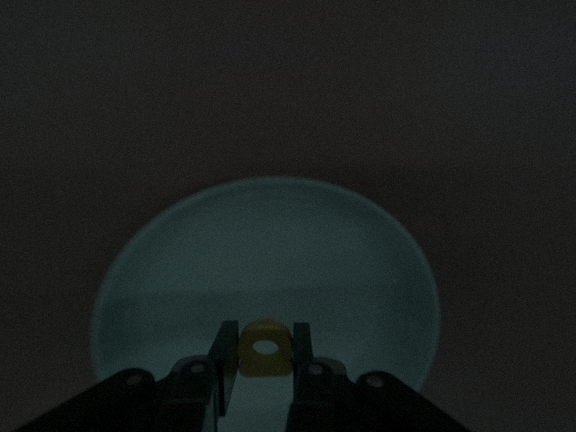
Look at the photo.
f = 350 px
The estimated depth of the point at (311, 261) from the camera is 21.3 centimeters.
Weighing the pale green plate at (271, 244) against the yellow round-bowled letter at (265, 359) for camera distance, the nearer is the yellow round-bowled letter.
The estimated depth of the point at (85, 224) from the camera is 19.7 centimeters.
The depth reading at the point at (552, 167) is 22.1 centimeters.
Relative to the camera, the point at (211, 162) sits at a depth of 19.6 centimeters.
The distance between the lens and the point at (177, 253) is 19.7 centimeters.
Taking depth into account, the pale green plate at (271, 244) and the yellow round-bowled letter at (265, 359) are 7.1 centimeters apart.
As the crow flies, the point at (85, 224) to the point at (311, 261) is 13.3 centimeters.
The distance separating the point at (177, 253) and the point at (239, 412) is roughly 12.2 centimeters.
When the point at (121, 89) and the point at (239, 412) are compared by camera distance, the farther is the point at (239, 412).
